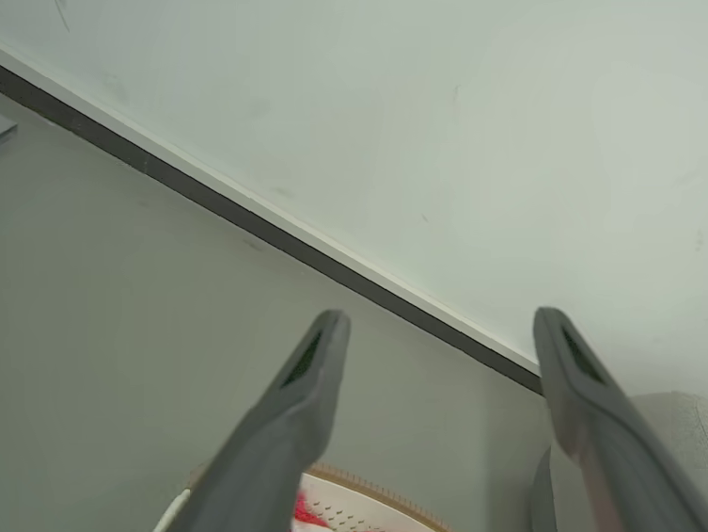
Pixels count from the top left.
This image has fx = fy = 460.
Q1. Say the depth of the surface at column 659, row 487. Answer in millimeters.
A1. 57 millimeters

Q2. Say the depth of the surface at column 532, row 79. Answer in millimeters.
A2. 556 millimeters

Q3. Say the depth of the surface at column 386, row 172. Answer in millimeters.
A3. 680 millimeters

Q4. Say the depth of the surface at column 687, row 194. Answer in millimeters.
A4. 590 millimeters

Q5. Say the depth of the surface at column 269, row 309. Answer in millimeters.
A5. 717 millimeters

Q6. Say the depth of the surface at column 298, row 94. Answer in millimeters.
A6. 639 millimeters

